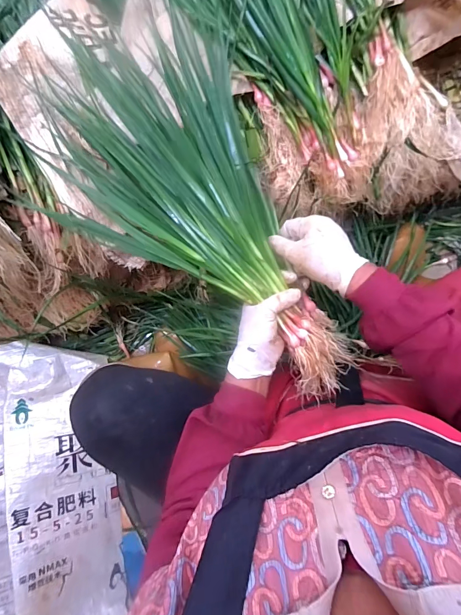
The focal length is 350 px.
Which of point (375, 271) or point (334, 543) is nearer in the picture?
point (334, 543)

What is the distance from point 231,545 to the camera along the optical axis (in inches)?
9.60

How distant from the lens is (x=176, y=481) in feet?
1.312

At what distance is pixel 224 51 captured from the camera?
0.488 metres

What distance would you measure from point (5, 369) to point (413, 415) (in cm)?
81.0

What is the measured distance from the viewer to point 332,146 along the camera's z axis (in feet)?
1.721

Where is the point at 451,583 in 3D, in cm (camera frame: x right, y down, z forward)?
(11.4, 14.3, 17.9)

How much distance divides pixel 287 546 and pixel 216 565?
49 millimetres

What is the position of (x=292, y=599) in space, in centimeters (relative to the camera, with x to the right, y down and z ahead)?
(3.8, 17.7, 21.0)

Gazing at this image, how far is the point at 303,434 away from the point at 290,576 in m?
0.111

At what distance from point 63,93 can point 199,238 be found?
312 mm

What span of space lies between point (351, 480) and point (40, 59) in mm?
662

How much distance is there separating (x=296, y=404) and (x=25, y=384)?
0.612m

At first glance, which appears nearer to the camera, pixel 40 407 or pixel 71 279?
pixel 71 279

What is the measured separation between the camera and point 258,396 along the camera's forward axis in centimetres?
44.3

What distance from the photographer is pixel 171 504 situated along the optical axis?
0.389 metres

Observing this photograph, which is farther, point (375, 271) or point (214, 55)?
point (214, 55)

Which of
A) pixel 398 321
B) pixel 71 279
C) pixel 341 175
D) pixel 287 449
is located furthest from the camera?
pixel 71 279

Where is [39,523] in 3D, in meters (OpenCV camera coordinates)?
(-0.393, 0.444, 0.711)

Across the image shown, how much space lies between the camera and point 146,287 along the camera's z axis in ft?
2.411

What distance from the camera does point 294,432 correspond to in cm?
32.4

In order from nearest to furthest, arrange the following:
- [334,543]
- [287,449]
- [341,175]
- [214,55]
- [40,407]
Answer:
1. [334,543]
2. [287,449]
3. [214,55]
4. [341,175]
5. [40,407]

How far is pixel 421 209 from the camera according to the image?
786 mm
